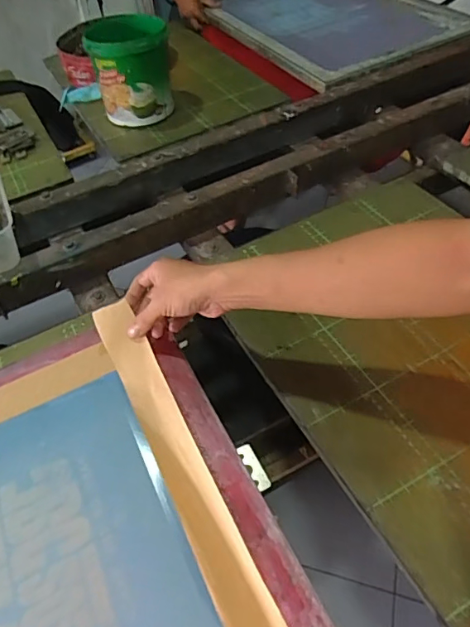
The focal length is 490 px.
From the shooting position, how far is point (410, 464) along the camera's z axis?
0.514 m

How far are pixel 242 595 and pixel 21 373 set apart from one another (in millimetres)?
345

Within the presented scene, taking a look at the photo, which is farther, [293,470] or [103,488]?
[293,470]

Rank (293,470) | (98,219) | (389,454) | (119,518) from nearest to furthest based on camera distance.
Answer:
(119,518) < (389,454) < (98,219) < (293,470)

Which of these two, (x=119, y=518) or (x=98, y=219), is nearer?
(x=119, y=518)

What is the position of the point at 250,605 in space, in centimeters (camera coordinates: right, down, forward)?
(1.2, 23.6, 40.3)

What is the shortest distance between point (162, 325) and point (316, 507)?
3.316 ft

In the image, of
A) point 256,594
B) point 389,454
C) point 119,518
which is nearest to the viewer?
point 256,594

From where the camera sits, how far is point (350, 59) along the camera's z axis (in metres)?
1.172

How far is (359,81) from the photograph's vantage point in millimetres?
961

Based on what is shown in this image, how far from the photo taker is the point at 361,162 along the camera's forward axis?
33.66 inches

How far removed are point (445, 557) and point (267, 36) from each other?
3.744 ft

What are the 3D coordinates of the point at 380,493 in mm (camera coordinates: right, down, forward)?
(144, 178, 497)

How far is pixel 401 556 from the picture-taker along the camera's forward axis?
1.513 ft

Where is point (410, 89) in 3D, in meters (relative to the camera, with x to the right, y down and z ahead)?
(0.363, -0.464, 1.014)

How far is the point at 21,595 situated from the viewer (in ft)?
1.384

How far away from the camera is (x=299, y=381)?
22.89 inches

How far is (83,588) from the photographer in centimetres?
42.2

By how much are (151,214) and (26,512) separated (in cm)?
44.0

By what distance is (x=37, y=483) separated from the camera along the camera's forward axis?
0.486 metres

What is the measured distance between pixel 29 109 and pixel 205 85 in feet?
1.297

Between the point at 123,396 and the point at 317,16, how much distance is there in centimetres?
117.2

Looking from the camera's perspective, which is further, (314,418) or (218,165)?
(218,165)
